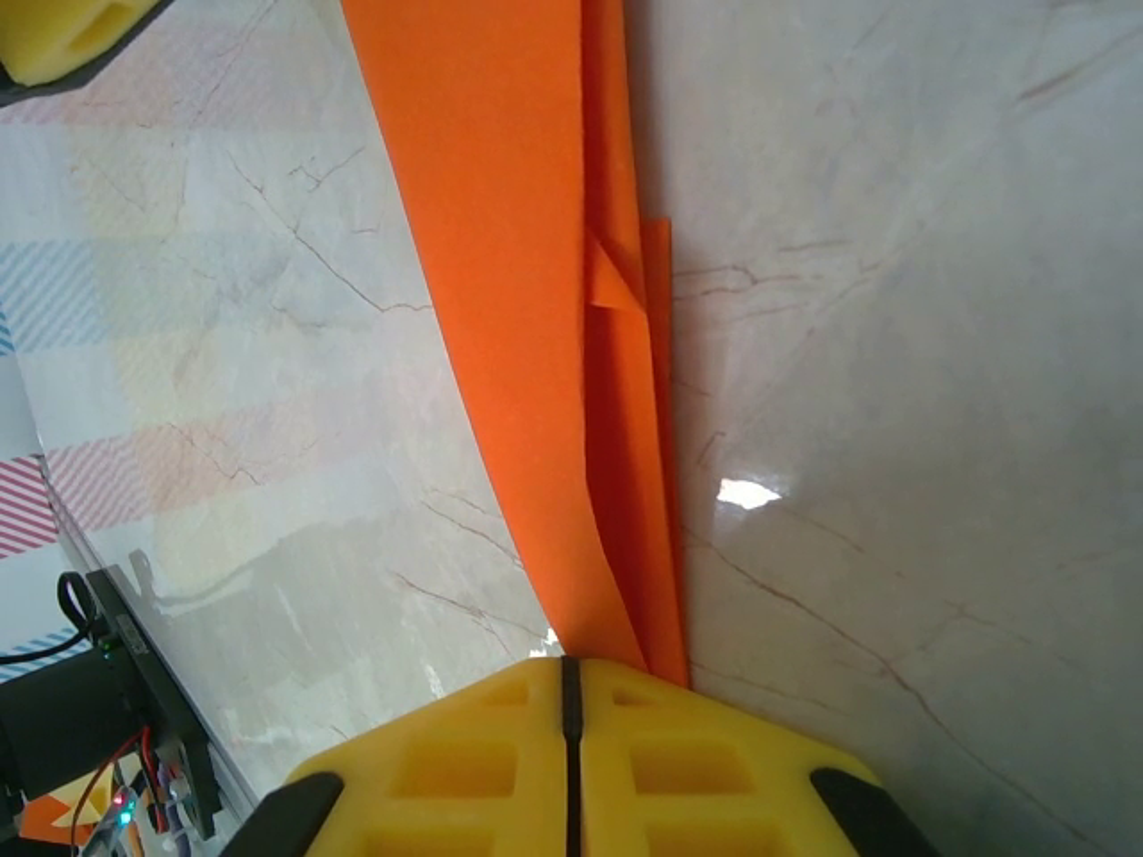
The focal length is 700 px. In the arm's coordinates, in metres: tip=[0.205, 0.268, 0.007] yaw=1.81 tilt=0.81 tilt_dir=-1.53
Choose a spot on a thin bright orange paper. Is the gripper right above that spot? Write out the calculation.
Thin bright orange paper: pixel (497, 97)
Where the gripper would land: (589, 685)
Offset right in the picture ≈ -0.009 m
Offset up in the picture ≈ 0.073 m
Picture right, in the arm's axes = (cos(yaw), sin(yaw)) = (cos(1.81), sin(1.81)) = (-0.237, 0.972)
Picture up, in the arm's axes = (-sin(yaw), cos(yaw)) = (-0.972, -0.237)
Move = offset right × picture right + offset up × picture up = -0.009 × (-0.237, 0.972) + 0.073 × (-0.972, -0.237) = (-0.069, -0.026) m
Goal = tip + move = (0.205, 0.268) + (-0.069, -0.026) = (0.136, 0.242) m
Length of the move = √((-0.069)² + (-0.026)²) = 0.074 m
Lined up (within 0.02 m)? 0.074 ≥ 0.02, so no
